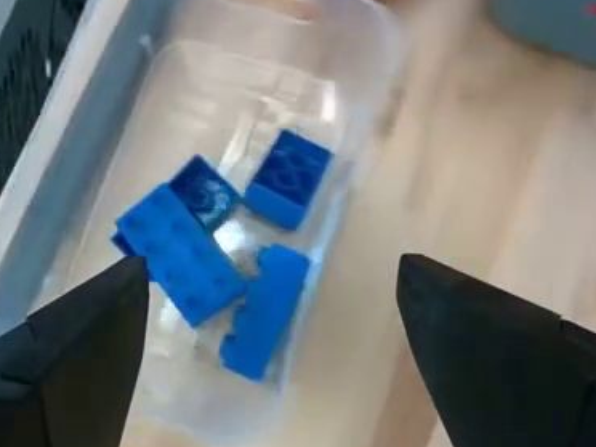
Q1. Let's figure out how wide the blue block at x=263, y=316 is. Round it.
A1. 0.02m

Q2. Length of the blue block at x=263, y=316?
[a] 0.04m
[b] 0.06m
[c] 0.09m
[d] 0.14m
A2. [b]

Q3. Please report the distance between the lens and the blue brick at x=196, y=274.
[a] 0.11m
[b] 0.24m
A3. [b]

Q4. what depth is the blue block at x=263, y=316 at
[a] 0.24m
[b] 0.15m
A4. [a]

